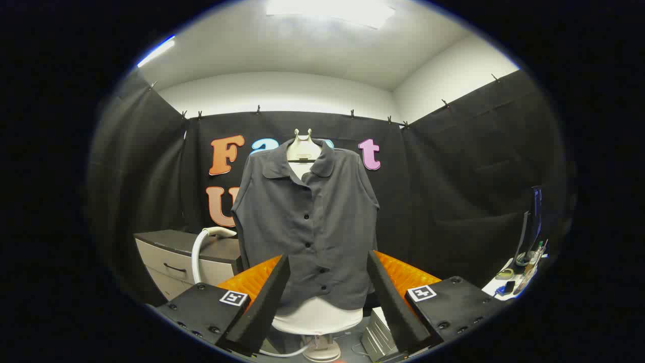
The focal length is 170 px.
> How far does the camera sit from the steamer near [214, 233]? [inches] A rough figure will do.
23 inches.
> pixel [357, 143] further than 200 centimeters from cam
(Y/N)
N.
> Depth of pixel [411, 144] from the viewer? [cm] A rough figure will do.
134 centimeters.
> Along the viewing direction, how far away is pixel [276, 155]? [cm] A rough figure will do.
54 centimeters.
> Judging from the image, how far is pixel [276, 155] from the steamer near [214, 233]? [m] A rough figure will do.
0.48 meters.
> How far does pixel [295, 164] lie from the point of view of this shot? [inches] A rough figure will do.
22 inches.
